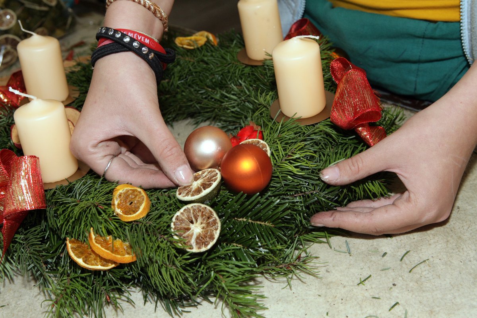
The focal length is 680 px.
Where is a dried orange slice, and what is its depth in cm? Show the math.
Position in the image: (87, 256)
Edges: (66, 244), (110, 269)
Apparent size = sqrt((110 - 66)**2 + (269 - 244)**2) = 51 px
Real size ~ 4.8 cm
Distance = focal length * real size / apparent size = 680 * 4.8 / 51 = 64.0 cm
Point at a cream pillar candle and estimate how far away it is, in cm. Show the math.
Position in the image: (47, 137)
Edges: (31, 101), (63, 178)
Apparent size = sqrt((63 - 31)**2 + (178 - 101)**2) = 83 px
Real size ~ 8.7 cm
Distance = focal length * real size / apparent size = 680 * 8.7 / 83 = 71.3 cm
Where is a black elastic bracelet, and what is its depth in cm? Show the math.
Position in the image: (131, 47)
Edges: (97, 39), (173, 61)
Apparent size = sqrt((173 - 97)**2 + (61 - 39)**2) = 79 px
Real size ~ 8.4 cm
Distance = focal length * real size / apparent size = 680 * 8.4 / 79 = 72.3 cm
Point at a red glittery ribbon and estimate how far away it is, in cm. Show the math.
Position in the image: (355, 102)
Edges: (338, 58), (372, 145)
Apparent size = sqrt((372 - 338)**2 + (145 - 58)**2) = 93 px
Real size ~ 9.7 cm
Distance = focal length * real size / apparent size = 680 * 9.7 / 93 = 70.9 cm
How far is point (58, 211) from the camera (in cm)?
68.1
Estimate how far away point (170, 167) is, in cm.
66.6
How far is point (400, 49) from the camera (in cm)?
85.8
